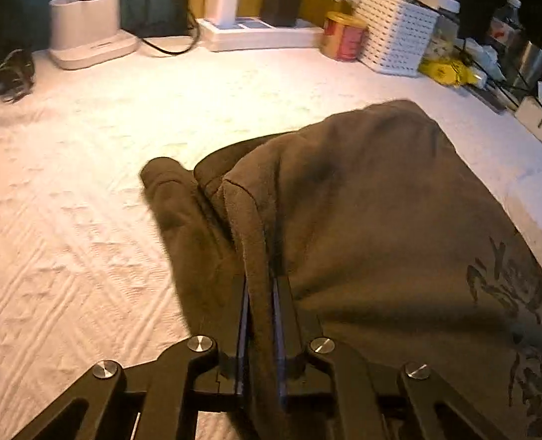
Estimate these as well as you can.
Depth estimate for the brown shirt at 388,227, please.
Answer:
It's 6.9 inches away.
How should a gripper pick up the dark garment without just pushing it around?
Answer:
Pinch a raised fold of the fabric gently and lift it slowly.
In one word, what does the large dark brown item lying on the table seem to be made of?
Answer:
Fabric
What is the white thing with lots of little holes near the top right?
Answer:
A perforated basket or container
